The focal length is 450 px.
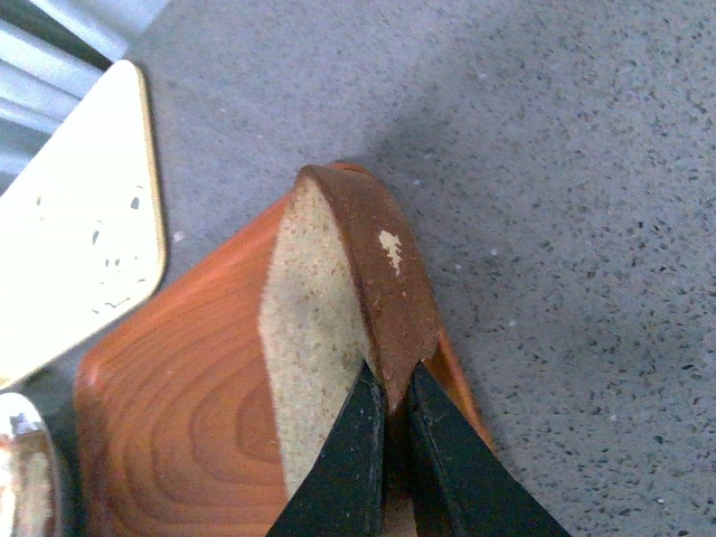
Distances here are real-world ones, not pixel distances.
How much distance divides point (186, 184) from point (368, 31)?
167mm

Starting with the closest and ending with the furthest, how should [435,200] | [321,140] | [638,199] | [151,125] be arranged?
[638,199] → [435,200] → [321,140] → [151,125]

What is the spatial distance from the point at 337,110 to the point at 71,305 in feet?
1.020

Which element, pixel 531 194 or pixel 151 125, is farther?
pixel 151 125

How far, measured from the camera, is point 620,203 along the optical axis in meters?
0.163

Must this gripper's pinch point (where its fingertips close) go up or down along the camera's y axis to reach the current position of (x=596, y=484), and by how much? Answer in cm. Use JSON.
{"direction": "down", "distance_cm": 5.2}

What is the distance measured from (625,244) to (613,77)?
66 mm

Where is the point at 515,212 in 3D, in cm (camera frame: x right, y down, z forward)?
(6.5, -2.6, 18.4)

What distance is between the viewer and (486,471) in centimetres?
6.8

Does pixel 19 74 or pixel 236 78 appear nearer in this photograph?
pixel 236 78

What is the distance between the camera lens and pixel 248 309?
10.34 inches

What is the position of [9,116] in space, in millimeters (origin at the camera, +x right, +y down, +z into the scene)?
(-352, -158, 445)

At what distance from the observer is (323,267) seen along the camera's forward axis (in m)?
0.120

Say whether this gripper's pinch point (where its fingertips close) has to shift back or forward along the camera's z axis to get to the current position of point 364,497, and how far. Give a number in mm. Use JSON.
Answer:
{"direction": "back", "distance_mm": 38}

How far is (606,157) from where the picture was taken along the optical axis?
167mm

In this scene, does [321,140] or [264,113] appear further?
[264,113]

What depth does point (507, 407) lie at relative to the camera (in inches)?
6.88

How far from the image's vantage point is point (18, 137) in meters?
0.489

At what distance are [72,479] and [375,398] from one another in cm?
36.8

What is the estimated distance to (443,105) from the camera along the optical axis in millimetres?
210

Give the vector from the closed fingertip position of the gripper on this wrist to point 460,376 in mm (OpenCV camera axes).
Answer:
(33, 19, 79)

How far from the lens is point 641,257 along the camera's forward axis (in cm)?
15.6

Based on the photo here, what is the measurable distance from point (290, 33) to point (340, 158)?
105 millimetres

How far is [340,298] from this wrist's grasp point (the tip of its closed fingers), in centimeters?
2.1

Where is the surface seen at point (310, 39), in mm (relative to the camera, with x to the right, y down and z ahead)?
(-29, -143, 270)

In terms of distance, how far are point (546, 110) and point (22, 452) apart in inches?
14.97

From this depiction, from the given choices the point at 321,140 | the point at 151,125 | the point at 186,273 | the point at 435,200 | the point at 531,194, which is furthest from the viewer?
the point at 151,125
